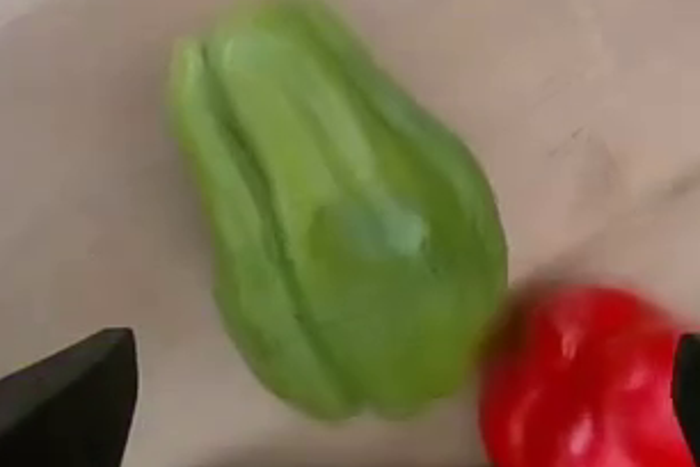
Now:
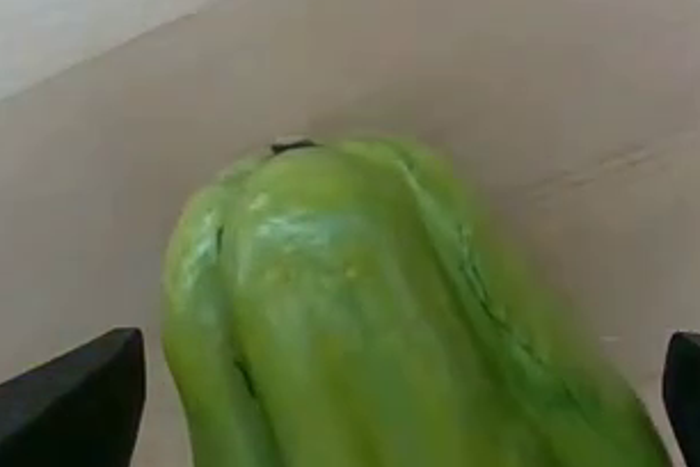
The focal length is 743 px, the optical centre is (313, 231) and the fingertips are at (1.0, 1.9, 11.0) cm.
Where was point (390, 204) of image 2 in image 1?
[303, 27]
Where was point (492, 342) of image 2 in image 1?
[372, 99]
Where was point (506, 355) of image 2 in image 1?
[380, 106]
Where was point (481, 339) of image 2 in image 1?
[366, 98]
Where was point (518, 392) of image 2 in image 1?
[390, 122]
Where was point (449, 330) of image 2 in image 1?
[348, 92]
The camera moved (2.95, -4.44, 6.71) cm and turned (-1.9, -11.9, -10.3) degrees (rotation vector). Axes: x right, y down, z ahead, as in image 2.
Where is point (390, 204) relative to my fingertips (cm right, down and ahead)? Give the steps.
Match in image 1: (303, 27)
Lens distortion: small
Without the rotation = (303, 27) rotated by (1.9, 11.9, 10.3) degrees = (500, 11)
Disparity in y = 11 - 204 = -193 px
Pixels from centre = 11 - 231 = -220 px
Depth = (focal length · move down - pixels from centre · move ahead) / disparity = (743 · (-4.44) - (-220) · 6.71) / (-193) = (-3298.92 - (-1476.2)) / (-193) = -1822.72 / (-193) = 9.4 cm
Right of the camera = (x - centre x) · depth / focal length = (390 - 313) · 9.4 / 743 = 1.0 cm
Down from the camera = (y - centre y) · depth / focal length = (204 - 231) · 9.4 / 743 = -0.3 cm
From the fingertips = (right, down, depth) - fingertips = (1.0, -0.3, 9.4) - (1.0, 1.9, 11.0) = (0.0, -2.2, -1.6) cm
Between the fingers? no
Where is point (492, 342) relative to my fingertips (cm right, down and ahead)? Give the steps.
Match in image 1: (372, 99)
Lens distortion: small
Without the rotation = (372, 99) rotated by (1.9, 11.9, 10.3) degrees = (559, 95)
Disparity in y = 95 - 342 = -247 px
Pixels from centre = 95 - 231 = -136 px
Depth = (focal length · move down - pixels from centre · move ahead) / disparity = (743 · (-4.44) - (-136) · 6.71) / (-247) = (-3298.92 - (-912.56)) / (-247) = -2386.36 / (-247) = 9.7 cm
Right of the camera = (x - centre x) · depth / focal length = (492 - 313) · 9.7 / 743 = 2.3 cm
Down from the camera = (y - centre y) · depth / focal length = (342 - 231) · 9.7 / 743 = 1.4 cm
From the fingertips = (right, down, depth) - fingertips = (2.3, 1.4, 9.7) - (1.0, 1.9, 11.0) = (1.3, -0.5, -1.3) cm
Between the fingers? yes
